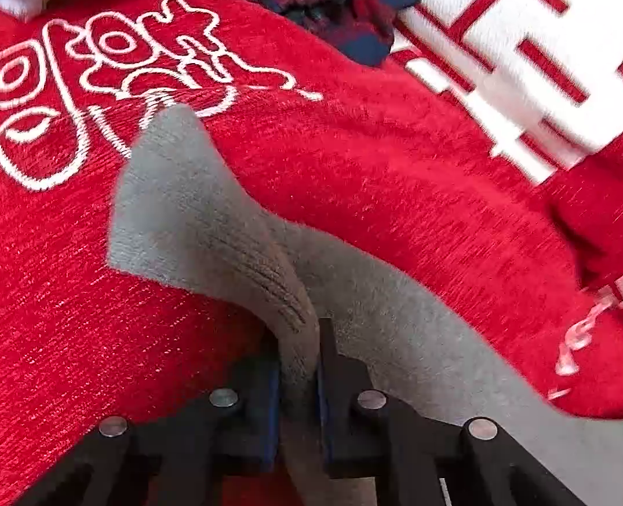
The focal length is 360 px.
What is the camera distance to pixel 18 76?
130mm

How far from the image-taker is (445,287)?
0.166m

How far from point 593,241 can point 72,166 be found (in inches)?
15.33

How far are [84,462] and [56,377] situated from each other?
54 mm

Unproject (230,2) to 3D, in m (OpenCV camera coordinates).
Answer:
(-0.060, -0.189, 0.217)

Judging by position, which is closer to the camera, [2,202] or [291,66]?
[2,202]

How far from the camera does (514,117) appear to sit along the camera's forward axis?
0.907ft

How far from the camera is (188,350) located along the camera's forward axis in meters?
0.112

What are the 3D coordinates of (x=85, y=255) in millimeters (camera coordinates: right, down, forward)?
(-82, 2, 111)

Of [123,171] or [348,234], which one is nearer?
[123,171]

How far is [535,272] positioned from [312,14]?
0.848ft

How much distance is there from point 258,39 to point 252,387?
20.9 centimetres

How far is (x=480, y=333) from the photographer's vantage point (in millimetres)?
165

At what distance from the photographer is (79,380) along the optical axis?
0.310ft

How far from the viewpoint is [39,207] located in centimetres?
10.9

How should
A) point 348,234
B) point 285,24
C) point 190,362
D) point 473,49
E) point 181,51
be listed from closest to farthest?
point 190,362 → point 348,234 → point 181,51 → point 285,24 → point 473,49

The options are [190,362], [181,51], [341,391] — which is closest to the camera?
[341,391]

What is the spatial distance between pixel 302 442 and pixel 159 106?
0.471ft

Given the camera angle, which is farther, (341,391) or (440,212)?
(440,212)

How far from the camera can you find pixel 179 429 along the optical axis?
2.65 inches

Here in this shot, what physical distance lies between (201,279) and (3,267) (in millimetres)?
81

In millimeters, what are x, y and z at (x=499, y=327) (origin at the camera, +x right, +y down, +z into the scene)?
(102, 41, 172)

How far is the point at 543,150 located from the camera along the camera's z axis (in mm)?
270
